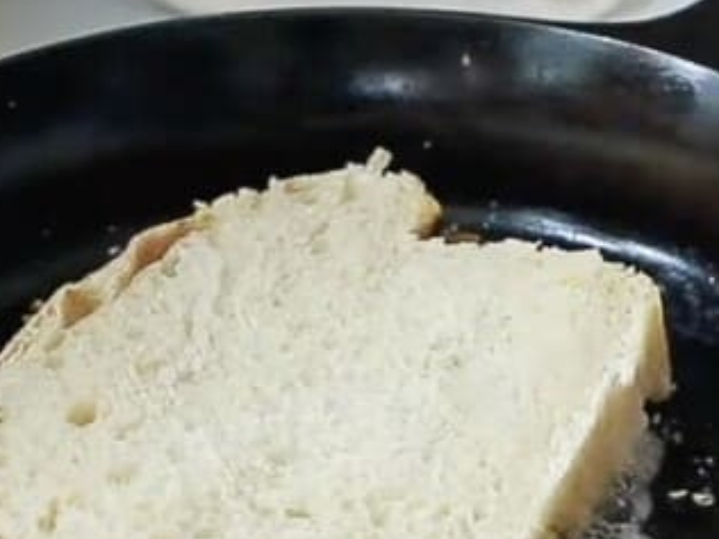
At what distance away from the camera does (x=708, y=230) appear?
1.77 ft

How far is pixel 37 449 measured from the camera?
1.54ft

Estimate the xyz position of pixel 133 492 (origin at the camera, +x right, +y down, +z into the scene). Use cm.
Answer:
(-4, 4, 46)

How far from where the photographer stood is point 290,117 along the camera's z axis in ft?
1.84

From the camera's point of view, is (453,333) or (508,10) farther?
(508,10)

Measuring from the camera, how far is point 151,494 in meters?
0.46

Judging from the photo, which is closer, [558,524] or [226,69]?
[558,524]

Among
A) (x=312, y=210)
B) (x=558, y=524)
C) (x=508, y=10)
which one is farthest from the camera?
(x=508, y=10)

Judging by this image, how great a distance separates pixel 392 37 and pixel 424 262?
0.06 metres

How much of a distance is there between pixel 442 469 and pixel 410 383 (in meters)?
0.03

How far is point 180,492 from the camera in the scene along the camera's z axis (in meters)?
0.46

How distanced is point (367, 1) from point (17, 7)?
10 cm

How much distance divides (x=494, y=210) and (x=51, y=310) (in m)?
0.11

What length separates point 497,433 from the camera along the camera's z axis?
0.47 meters

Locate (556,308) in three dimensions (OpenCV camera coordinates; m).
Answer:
(0.04, 0.01, 0.49)

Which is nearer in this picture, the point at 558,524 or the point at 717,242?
the point at 558,524

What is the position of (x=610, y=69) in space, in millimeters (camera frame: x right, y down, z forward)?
(55, -44, 542)

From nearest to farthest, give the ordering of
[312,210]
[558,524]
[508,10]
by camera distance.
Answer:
[558,524], [312,210], [508,10]

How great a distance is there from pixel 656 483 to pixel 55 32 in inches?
10.1

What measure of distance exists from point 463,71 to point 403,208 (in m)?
0.04

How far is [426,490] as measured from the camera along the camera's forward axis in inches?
17.8

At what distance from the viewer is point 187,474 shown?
46 centimetres

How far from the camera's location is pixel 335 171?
1.79 feet
